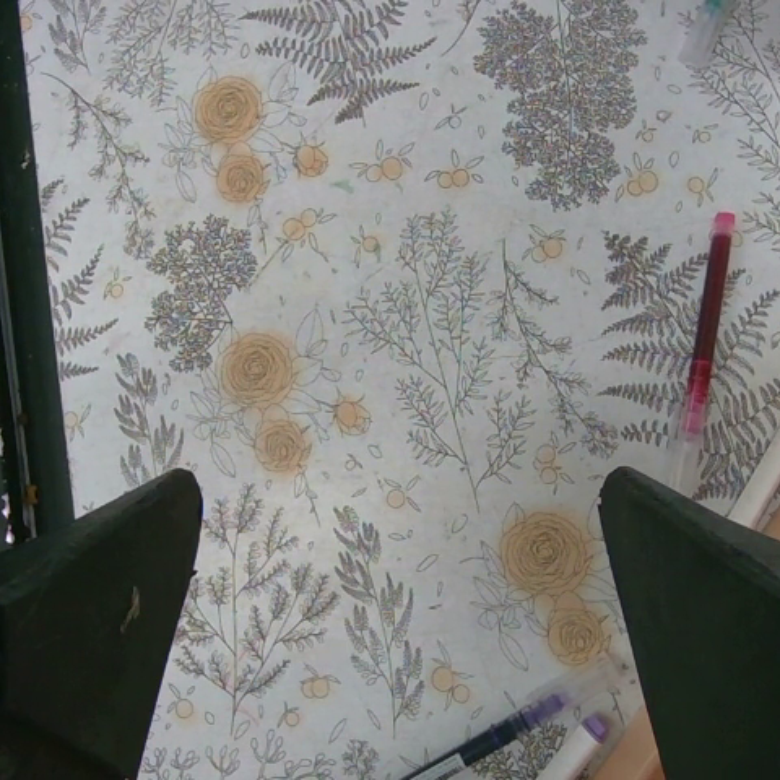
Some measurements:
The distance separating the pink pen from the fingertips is 23 centimetres.
